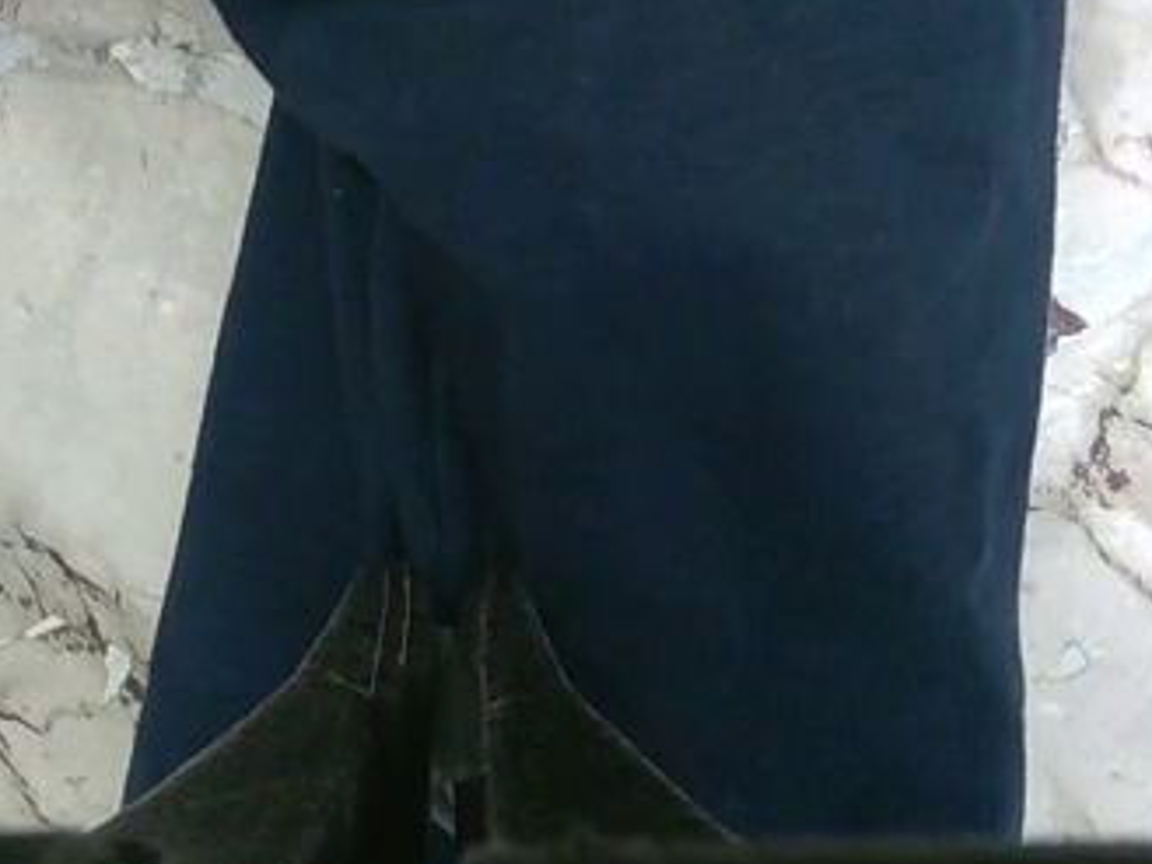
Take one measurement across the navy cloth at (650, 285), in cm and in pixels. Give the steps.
True size ≈ 8.0 cm
Edges: (239, 263), (1043, 306)
Apparent size = sqrt((1043 - 239)^2 + (306 - 263)^2) = 805 px
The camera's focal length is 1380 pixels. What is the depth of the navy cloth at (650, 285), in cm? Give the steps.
Distance = focal length * true size / apparent size = 1380 * 8.0 / 805 = 13.7 cm
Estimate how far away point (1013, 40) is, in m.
0.118
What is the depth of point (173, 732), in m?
0.146
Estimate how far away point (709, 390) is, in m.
0.127
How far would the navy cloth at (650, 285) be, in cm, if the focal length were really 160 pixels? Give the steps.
Distance = focal length * true size / apparent size = 160 * 8.0 / 805 = 1.6 cm
